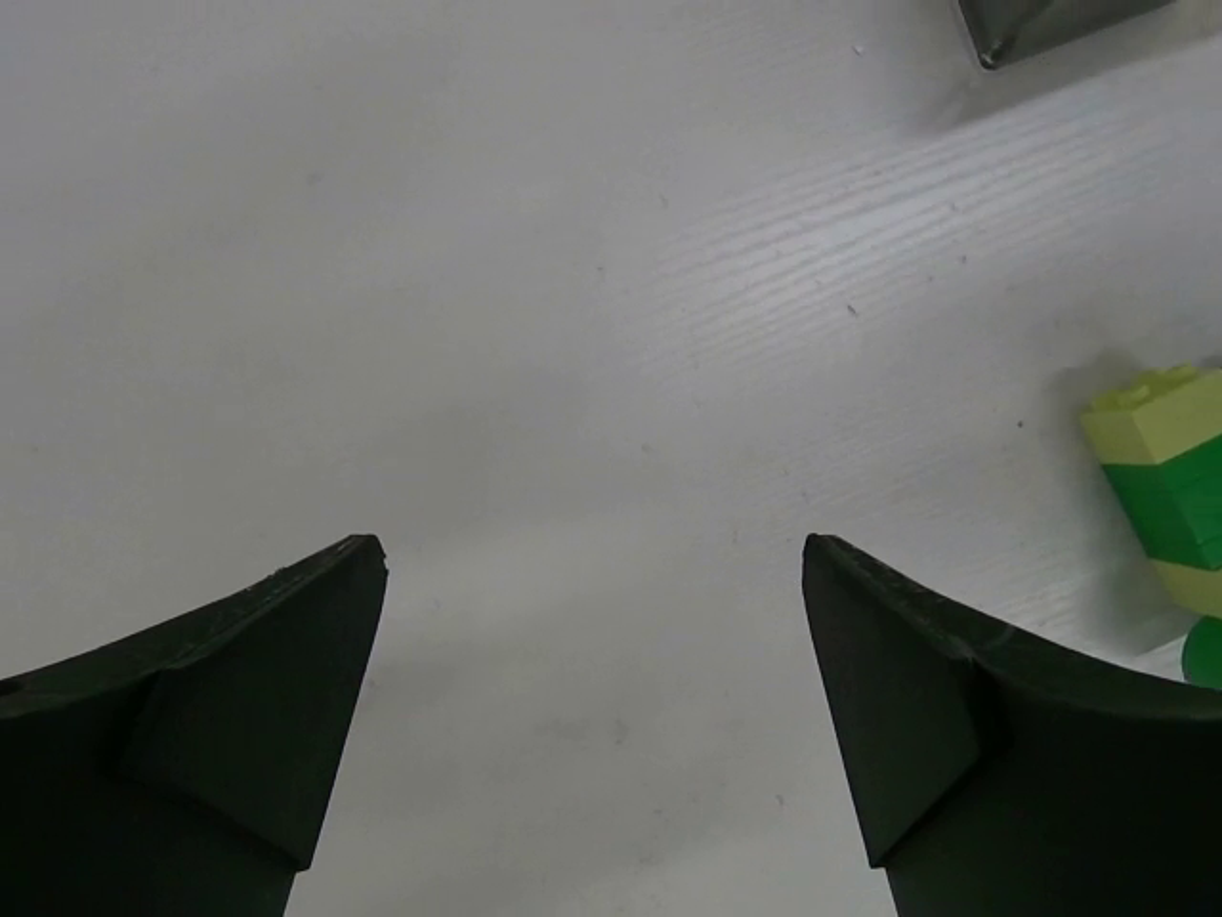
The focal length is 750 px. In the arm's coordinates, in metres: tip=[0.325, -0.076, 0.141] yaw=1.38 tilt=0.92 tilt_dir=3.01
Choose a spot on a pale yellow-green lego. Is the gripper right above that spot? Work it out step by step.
Pale yellow-green lego: pixel (1148, 421)
Spot straight below the gripper: (628, 523)
Error right in the picture ≈ 0.168 m
Error up in the picture ≈ 0.034 m
Picture right, in the arm's axes = (cos(yaw), sin(yaw)) = (cos(1.38), sin(1.38)) = (0.190, 0.982)
Picture up, in the arm's axes = (-sin(yaw), cos(yaw)) = (-0.982, 0.190)
Move = error right · picture right + error up · picture up = 0.168 · (0.190, 0.982) + 0.034 · (-0.982, 0.190) = (-0.001, 0.171) m
Goal = tip + move = (0.325, -0.076) + (-0.001, 0.171) = (0.324, 0.095) m
Length of the move = √((-0.001)² + 0.171²) = 0.171 m
Lined up (within 0.02 m)? 0.171 ≥ 0.02, so no
